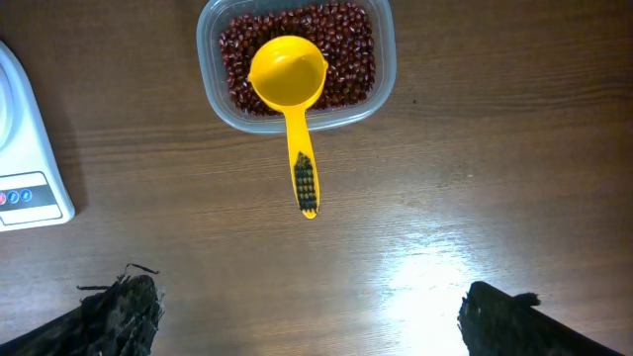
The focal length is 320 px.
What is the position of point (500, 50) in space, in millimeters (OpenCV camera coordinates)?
(195, -132, 331)

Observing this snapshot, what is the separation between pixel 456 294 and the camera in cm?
39.2

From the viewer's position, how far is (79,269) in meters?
0.380

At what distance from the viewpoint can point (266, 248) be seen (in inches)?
14.80

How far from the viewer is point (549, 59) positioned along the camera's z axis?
13.14 inches

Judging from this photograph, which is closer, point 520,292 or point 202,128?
point 202,128

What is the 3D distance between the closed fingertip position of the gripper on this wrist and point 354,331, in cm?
35.0

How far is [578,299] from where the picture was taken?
0.395 meters

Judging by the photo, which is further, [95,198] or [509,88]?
[95,198]

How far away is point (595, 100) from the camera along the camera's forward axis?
34.3 cm

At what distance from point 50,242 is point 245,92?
30.1 cm

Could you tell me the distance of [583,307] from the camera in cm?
39.8

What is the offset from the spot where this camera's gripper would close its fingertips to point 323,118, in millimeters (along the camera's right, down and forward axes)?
(9, -87, 187)

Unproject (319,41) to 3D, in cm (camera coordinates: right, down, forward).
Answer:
(0.6, -12.2, 28.6)

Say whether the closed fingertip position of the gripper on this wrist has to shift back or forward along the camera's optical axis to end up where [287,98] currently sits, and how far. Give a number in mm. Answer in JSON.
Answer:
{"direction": "forward", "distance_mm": 177}

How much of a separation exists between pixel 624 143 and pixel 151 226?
1.774 feet

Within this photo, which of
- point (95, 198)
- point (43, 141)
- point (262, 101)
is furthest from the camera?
point (95, 198)

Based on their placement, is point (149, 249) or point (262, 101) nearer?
point (262, 101)

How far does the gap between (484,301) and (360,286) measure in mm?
318

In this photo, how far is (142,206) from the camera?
36.3 cm

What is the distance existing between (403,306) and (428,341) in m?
0.063

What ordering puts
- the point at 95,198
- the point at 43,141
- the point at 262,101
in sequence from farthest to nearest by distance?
1. the point at 95,198
2. the point at 43,141
3. the point at 262,101

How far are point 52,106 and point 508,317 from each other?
43.2 centimetres

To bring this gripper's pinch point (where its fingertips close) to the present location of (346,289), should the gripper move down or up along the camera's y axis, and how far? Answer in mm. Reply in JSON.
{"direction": "down", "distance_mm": 100}

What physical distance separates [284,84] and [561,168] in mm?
323

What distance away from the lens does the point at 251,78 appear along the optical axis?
0.272 meters

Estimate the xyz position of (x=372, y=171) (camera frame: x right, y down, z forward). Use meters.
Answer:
(0.065, -0.007, 0.357)
